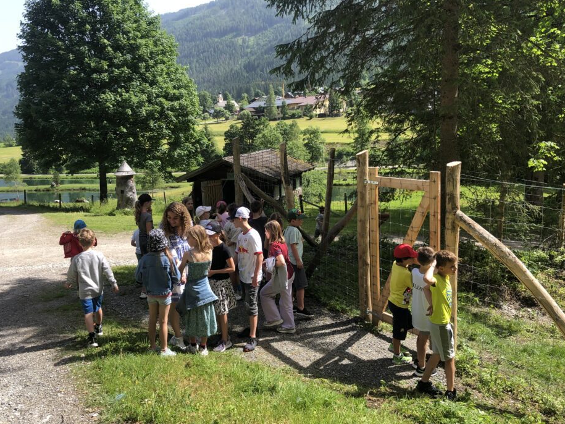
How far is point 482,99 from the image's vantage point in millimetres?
9617

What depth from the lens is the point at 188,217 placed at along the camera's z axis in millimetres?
5828

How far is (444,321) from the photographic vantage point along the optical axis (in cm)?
479

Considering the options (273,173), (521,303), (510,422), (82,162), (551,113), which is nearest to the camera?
(510,422)

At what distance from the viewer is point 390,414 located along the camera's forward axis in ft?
14.3

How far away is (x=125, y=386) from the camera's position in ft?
14.9

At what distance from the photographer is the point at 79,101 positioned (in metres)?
23.5

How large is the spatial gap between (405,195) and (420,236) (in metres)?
4.47

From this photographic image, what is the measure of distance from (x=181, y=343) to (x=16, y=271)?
7158 millimetres

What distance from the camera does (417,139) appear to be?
11196mm

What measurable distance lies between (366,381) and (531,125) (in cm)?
780

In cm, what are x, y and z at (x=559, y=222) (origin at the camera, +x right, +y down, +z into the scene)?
(737, 27, 1183)

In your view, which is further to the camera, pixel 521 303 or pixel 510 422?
pixel 521 303

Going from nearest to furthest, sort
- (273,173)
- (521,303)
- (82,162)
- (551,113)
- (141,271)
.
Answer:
(141,271)
(521,303)
(551,113)
(273,173)
(82,162)

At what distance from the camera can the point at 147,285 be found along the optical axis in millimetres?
5324

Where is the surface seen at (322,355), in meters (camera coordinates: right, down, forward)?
(0.54, 1.95, 5.98)

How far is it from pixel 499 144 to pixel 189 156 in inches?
835

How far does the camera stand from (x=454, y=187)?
5254 millimetres

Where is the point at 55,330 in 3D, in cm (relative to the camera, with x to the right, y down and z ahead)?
(-340, 177, 651)

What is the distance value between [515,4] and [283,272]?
6.76m

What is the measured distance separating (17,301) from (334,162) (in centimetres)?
653

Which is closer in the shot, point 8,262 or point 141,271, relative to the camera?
point 141,271

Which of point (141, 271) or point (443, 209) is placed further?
point (443, 209)
